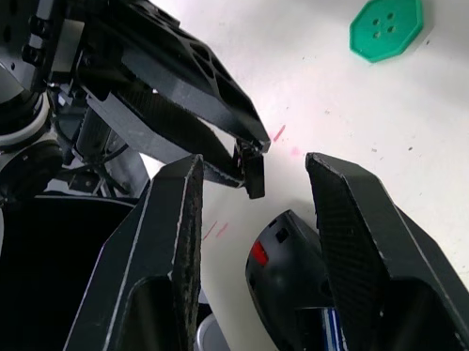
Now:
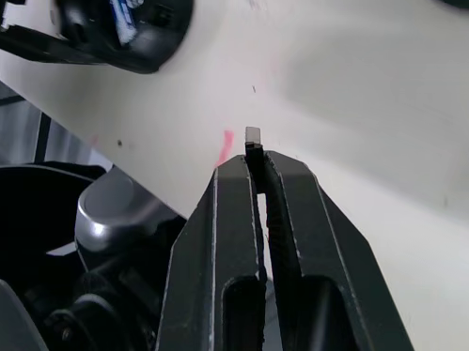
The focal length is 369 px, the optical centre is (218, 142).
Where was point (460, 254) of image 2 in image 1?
out of view
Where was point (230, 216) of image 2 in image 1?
on the gripper
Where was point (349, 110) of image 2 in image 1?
out of view
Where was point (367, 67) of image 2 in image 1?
out of view
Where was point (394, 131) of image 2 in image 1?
out of view
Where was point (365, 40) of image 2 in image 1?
out of view
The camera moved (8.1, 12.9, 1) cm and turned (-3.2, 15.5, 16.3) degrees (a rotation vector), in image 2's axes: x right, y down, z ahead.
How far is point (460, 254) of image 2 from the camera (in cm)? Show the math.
Match in image 1: out of view, so can't triangulate
Depth ≈ 11.1 cm
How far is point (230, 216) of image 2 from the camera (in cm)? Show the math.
Match in image 1: it moves with the camera, so can't triangulate
Depth ≈ 6.9 cm
